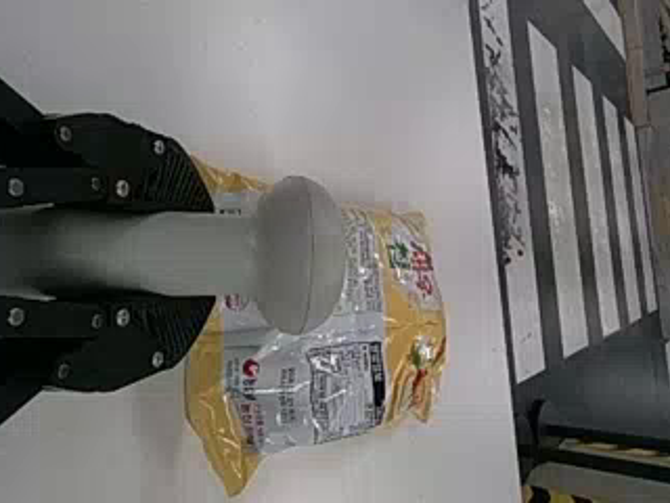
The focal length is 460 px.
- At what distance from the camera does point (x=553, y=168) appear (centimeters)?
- I'd say 304.9 centimeters.
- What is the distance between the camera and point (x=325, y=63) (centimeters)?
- Roughly 39.5 centimeters from the viewpoint.
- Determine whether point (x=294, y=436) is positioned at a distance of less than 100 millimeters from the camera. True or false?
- False.
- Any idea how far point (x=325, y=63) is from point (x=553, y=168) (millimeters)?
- Close to 3082 millimeters.
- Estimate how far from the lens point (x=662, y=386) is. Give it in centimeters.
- Somewhere near 497.7 centimeters.
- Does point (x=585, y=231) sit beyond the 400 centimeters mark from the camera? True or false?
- False.
